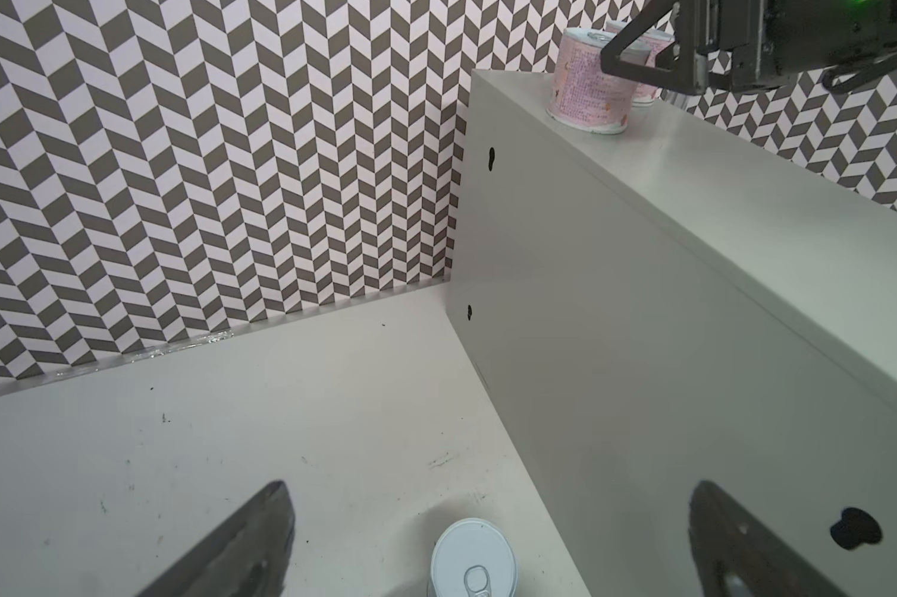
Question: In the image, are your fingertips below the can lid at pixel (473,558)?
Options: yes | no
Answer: no

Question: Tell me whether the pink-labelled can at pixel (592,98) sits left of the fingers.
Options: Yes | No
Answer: No

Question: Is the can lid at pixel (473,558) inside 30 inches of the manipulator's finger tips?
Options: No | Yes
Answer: Yes

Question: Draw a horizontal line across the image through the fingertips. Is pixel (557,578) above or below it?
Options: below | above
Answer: below

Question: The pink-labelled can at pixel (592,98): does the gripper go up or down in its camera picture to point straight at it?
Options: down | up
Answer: up

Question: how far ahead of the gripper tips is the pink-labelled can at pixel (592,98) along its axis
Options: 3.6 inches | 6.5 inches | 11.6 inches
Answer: 11.6 inches

